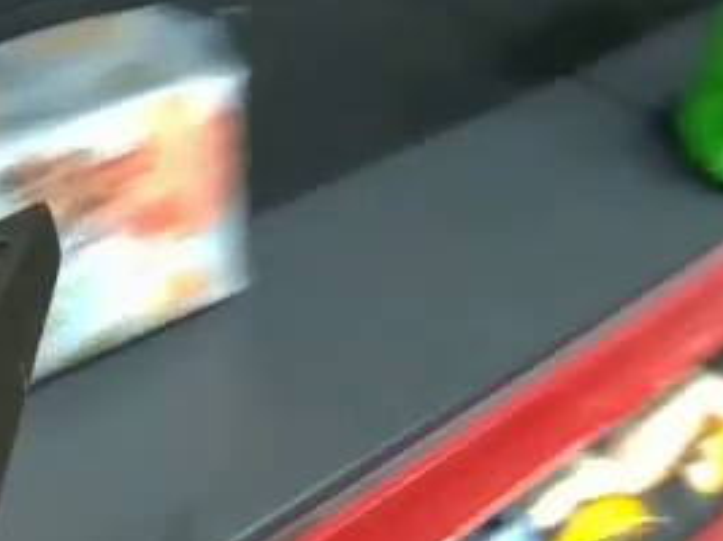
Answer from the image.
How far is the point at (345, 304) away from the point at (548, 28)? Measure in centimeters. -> 27.9 cm
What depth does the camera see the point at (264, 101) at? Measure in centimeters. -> 51.1 cm
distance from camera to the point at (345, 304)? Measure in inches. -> 15.2 in
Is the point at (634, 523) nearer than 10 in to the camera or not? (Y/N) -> N
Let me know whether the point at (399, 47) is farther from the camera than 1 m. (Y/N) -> N
